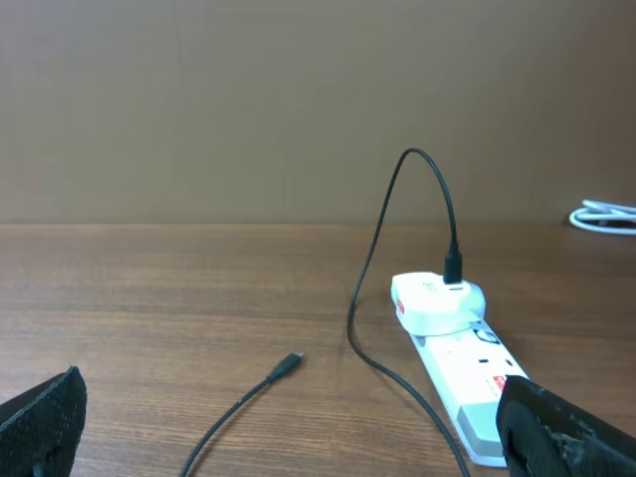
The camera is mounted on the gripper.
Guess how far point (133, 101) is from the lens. Roughly 22.7 inches.
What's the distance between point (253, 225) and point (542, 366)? Roughly 16.0 inches.
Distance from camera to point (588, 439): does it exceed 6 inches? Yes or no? No.
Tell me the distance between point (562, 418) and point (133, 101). Roughly 24.5 inches.
